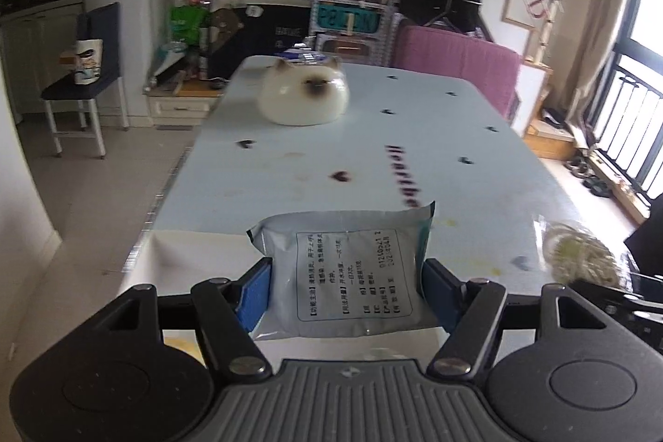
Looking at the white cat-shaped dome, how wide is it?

11.8cm

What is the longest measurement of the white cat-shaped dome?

17.5cm

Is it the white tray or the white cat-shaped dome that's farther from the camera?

The white cat-shaped dome

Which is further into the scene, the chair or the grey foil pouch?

The chair

